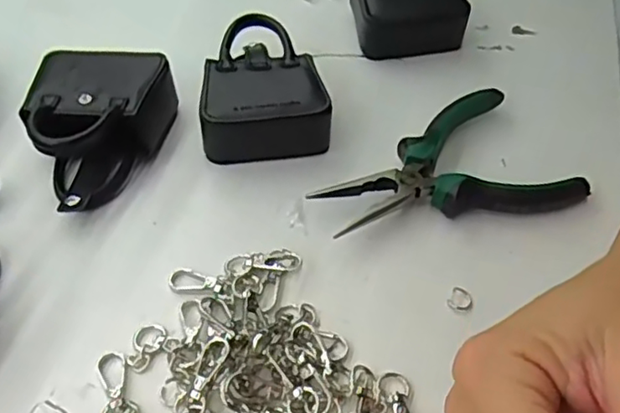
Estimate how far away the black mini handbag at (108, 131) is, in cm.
36.4
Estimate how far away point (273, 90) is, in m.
0.378
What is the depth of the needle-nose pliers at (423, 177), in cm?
37.3
